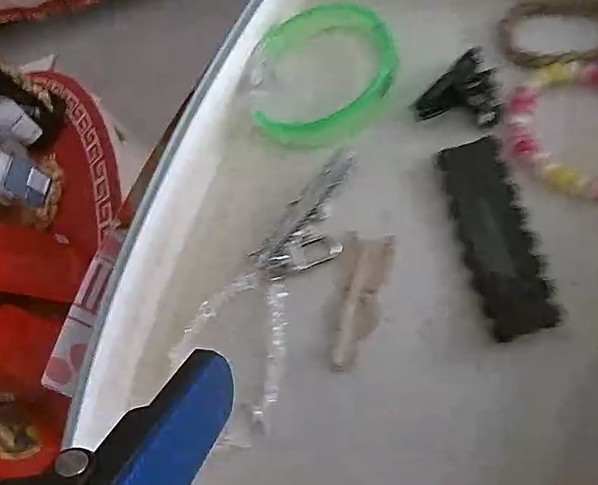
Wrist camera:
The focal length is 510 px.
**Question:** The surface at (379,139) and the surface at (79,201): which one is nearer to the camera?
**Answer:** surface at (379,139)

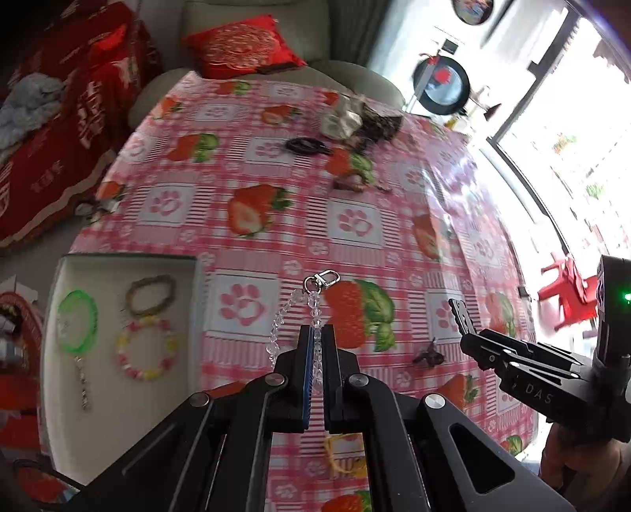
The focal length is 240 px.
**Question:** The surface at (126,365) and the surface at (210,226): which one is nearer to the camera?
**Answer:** surface at (126,365)

